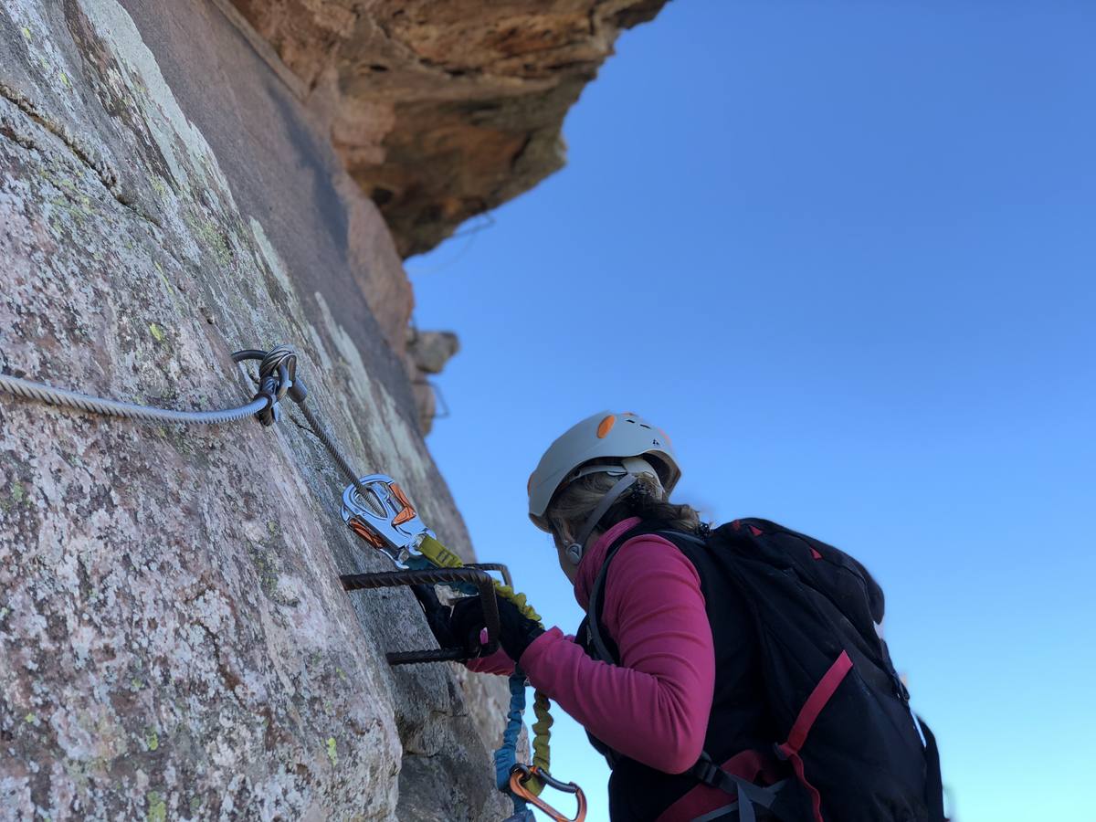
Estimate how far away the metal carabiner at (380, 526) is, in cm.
314.3
